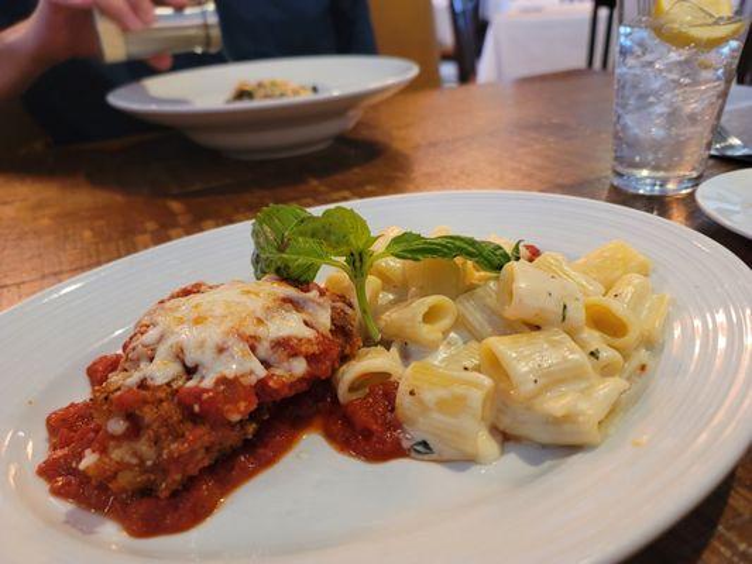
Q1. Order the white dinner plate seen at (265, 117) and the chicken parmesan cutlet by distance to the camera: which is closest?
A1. the chicken parmesan cutlet

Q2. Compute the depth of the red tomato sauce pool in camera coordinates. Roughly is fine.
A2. 16 inches

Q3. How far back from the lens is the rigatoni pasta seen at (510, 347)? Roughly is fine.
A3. 17 inches

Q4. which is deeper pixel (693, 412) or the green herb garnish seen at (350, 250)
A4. the green herb garnish seen at (350, 250)

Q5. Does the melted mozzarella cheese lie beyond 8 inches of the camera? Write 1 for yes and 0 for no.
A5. 1

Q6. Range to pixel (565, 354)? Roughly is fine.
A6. 17 inches

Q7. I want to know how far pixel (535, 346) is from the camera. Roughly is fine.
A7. 17 inches

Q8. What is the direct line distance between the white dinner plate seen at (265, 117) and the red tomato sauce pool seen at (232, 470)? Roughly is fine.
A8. 14 inches

